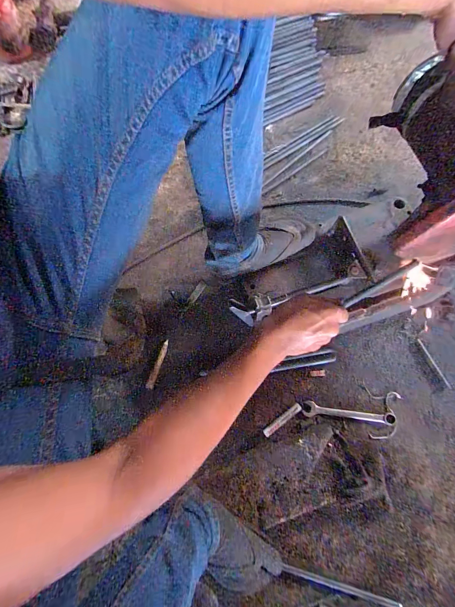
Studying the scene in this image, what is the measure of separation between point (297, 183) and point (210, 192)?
47.6cm

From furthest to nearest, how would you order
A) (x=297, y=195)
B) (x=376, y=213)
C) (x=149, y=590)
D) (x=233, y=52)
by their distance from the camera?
(x=297, y=195) → (x=376, y=213) → (x=149, y=590) → (x=233, y=52)

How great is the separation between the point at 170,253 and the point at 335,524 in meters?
0.72

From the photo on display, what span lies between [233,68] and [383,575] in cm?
87.9

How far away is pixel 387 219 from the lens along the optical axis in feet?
2.29

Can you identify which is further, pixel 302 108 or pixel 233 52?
pixel 302 108

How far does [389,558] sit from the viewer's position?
57.9 cm

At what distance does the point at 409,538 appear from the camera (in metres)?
0.58

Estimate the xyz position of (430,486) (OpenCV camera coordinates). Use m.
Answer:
(0.425, 0.383, 0.600)

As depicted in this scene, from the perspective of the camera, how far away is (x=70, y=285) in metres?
0.34

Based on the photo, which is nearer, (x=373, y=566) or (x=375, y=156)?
(x=373, y=566)

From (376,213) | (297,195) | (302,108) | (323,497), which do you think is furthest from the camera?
(302,108)

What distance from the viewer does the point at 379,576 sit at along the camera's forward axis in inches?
22.47

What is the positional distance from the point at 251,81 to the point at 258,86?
0.56 inches

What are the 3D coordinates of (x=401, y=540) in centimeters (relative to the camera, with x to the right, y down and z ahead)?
(35.3, 48.1, 58.3)

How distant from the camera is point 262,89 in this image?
1.074 ft

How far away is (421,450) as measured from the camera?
61.7 centimetres

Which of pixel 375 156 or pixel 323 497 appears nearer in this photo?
pixel 323 497

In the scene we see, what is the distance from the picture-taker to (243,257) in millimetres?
570

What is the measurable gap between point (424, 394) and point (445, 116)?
54.3 cm

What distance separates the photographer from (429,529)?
1.899ft

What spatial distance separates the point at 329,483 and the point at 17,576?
526mm

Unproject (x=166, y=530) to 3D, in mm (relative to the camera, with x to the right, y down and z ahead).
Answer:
(-82, 307, 388)
